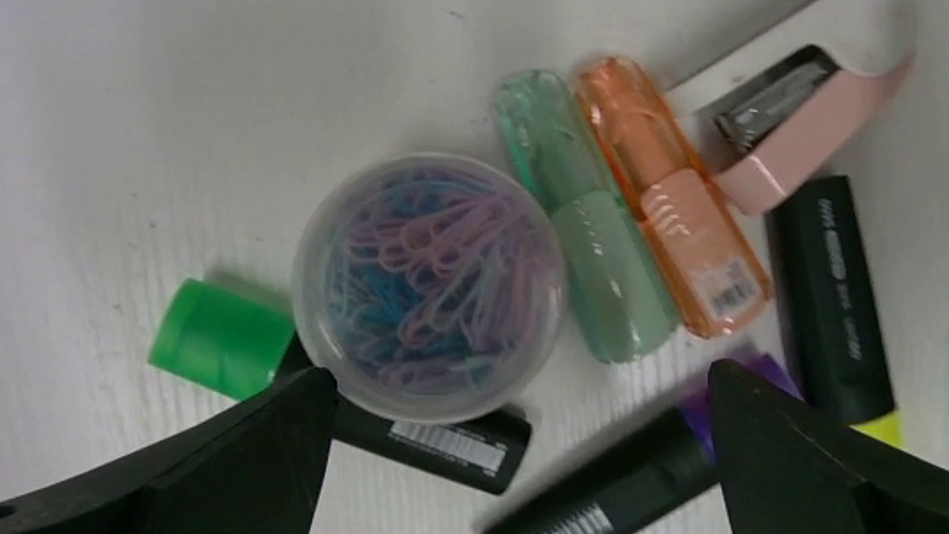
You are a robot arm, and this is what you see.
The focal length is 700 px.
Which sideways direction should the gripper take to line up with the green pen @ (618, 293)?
right
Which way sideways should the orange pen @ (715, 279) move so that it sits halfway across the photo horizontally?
left
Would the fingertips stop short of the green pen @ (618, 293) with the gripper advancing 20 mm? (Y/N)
Y
